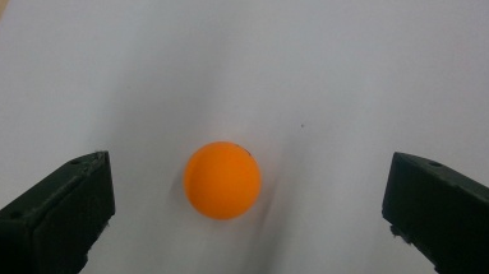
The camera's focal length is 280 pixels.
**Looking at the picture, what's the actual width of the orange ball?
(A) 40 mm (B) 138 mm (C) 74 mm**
A

